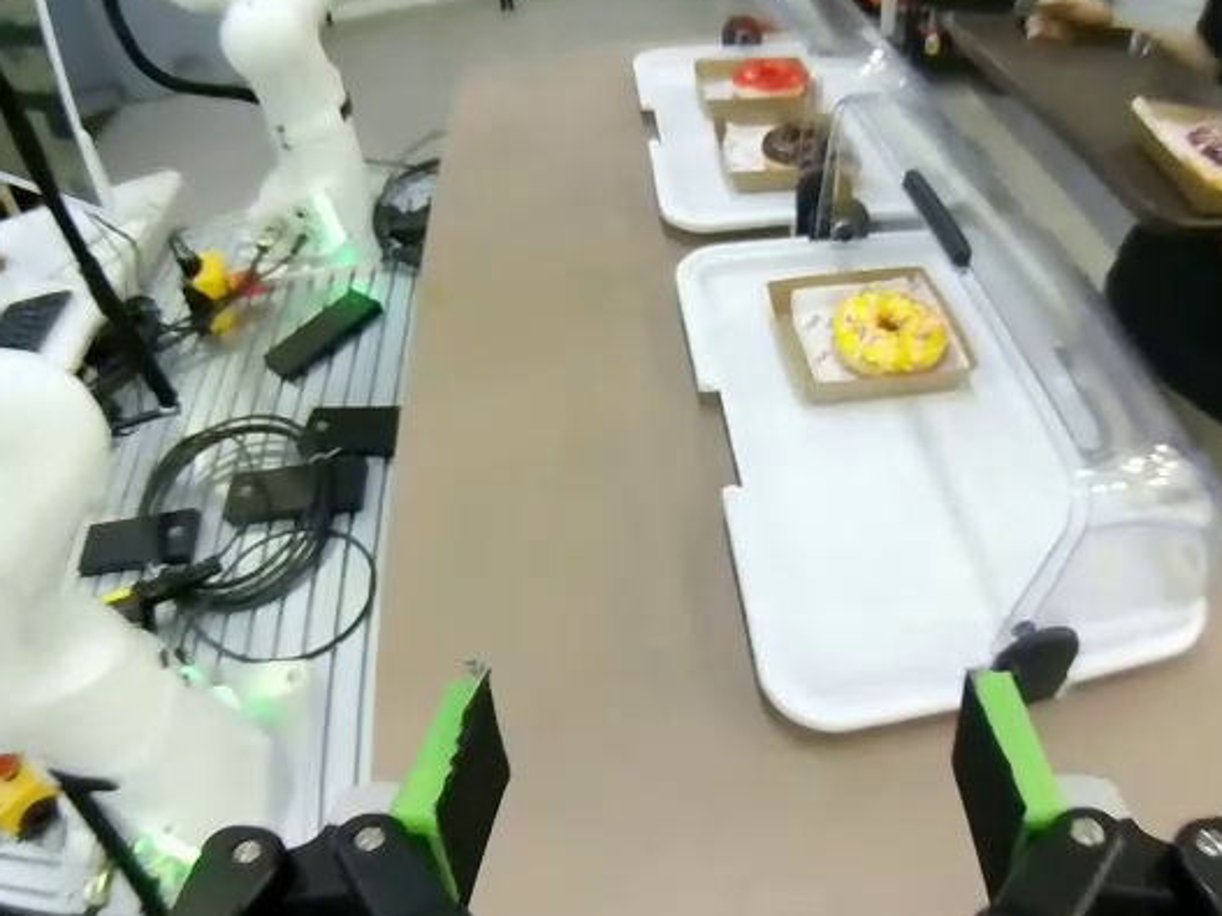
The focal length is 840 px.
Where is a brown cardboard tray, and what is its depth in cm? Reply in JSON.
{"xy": [951, 372], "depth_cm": 63.1}
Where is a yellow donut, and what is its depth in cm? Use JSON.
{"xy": [886, 330], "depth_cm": 65.8}
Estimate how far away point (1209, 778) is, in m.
0.422
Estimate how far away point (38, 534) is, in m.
0.346
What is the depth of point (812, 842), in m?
0.427
